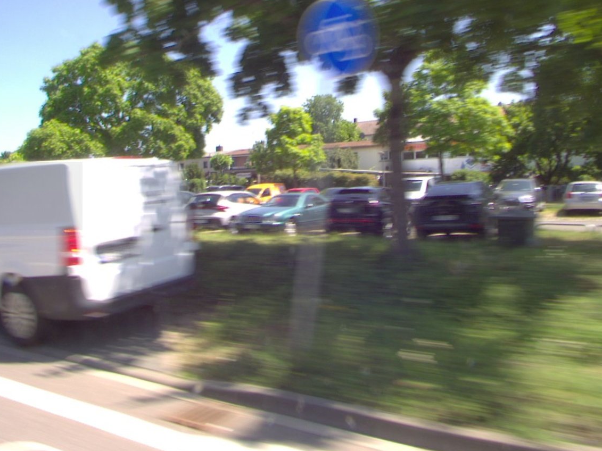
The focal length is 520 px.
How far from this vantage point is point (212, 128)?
143ft

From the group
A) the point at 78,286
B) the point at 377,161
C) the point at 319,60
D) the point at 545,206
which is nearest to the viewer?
the point at 319,60

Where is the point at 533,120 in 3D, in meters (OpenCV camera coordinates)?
(18.51, -8.07, 42.50)

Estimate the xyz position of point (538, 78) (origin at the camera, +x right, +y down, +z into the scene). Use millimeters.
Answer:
(5549, -3324, 12397)

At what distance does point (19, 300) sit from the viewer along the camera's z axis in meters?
5.26

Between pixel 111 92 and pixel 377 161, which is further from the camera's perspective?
pixel 377 161

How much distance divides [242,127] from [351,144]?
222 ft

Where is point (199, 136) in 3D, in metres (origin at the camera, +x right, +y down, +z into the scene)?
(-8.74, -7.34, 44.36)

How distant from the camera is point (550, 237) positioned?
46.7 feet

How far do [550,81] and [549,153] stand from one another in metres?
33.0

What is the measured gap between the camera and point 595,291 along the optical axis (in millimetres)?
5222

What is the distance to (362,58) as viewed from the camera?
13.9ft

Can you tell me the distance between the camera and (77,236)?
5011 millimetres

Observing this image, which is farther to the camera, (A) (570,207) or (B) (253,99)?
(A) (570,207)

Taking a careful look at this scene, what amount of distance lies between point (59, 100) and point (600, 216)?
3795 cm

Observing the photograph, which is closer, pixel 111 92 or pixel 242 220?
pixel 242 220

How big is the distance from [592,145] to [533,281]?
7013 millimetres

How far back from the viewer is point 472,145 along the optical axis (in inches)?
1114

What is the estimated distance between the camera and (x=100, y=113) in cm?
4002

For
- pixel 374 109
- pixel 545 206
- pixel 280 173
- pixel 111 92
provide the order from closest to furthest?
pixel 545 206
pixel 374 109
pixel 111 92
pixel 280 173

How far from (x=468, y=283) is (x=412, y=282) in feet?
2.20

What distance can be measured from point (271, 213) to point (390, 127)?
342 inches

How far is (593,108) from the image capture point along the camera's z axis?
11034 millimetres
